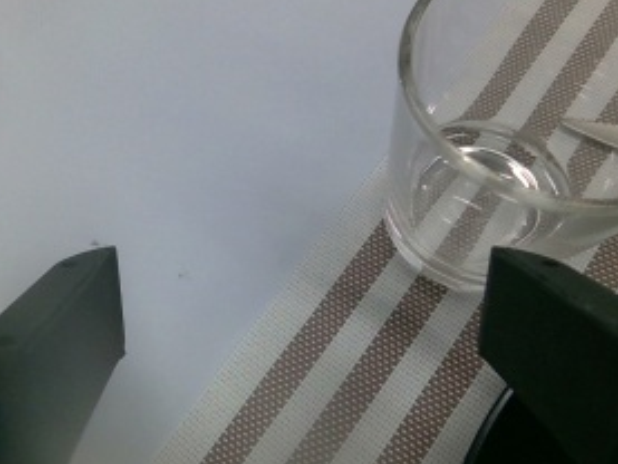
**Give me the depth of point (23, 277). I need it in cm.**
The depth is 18.9 cm.

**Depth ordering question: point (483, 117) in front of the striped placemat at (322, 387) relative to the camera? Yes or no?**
no

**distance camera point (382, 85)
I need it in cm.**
Approximately 21.3 cm.

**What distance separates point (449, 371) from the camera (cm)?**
It's 17.0 cm away.

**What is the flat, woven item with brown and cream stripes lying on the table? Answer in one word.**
Placemat

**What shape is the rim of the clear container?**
The rim is round.

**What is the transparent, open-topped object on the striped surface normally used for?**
It is normally used for holding drinks.

